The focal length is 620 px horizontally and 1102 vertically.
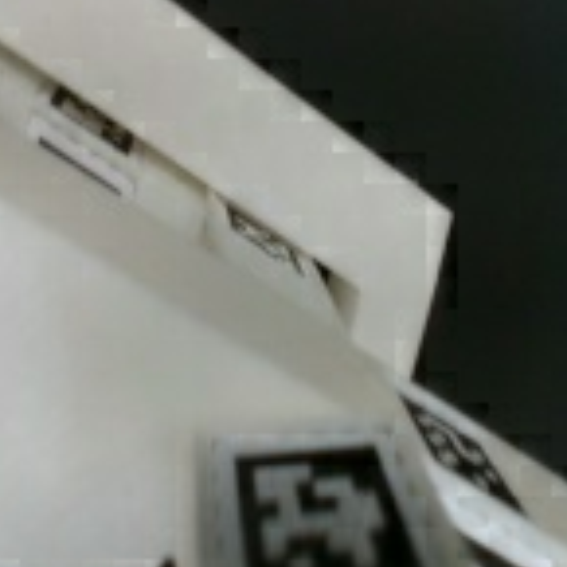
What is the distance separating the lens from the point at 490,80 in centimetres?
20.0

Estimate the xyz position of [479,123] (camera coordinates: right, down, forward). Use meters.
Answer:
(0.063, -0.029, 0.202)

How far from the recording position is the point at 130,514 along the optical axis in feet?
0.310

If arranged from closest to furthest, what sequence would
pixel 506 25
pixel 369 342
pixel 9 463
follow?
1. pixel 9 463
2. pixel 369 342
3. pixel 506 25

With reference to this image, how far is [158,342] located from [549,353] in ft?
0.554

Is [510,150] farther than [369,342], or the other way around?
[510,150]

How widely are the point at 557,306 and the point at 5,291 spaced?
18.6 centimetres

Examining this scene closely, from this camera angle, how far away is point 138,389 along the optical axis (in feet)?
0.301

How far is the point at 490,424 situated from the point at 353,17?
9.4 centimetres

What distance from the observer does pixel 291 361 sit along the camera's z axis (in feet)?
0.335

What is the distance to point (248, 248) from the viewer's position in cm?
15.6

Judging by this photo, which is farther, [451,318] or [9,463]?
[451,318]

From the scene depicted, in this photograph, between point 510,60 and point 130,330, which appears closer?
point 130,330

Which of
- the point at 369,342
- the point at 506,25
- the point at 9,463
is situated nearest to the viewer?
the point at 9,463

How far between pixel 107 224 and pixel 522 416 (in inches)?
6.59

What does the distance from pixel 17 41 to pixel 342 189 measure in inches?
3.31

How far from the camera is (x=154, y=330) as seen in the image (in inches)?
3.58

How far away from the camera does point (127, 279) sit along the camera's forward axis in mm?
90

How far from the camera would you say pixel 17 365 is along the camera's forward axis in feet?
0.288

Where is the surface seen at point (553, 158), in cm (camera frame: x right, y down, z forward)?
(9.0, -2.3, 20.7)

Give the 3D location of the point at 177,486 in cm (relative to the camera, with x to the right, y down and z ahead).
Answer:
(-1.6, 1.8, 9.5)

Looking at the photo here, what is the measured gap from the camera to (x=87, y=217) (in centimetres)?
9.8
